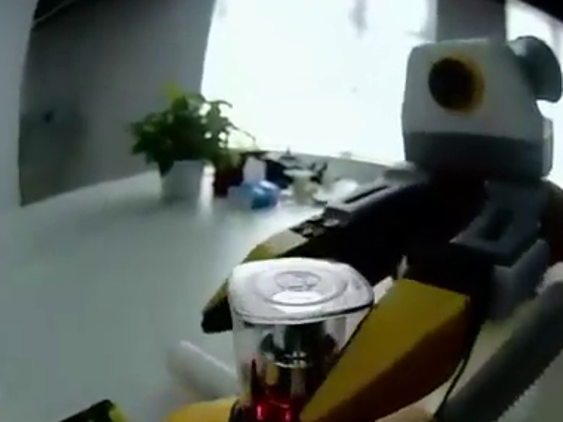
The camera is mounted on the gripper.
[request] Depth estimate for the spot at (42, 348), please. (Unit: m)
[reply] Around 0.241 metres.
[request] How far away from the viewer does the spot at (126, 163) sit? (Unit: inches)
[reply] Around 95.1 inches.
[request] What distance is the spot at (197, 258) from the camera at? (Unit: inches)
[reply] Around 20.4 inches.
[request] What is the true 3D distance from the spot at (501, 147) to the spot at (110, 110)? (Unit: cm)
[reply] Around 280.9 centimetres.
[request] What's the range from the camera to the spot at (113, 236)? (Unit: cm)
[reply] Around 59.7 centimetres.
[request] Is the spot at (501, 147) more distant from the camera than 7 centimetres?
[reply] Yep.
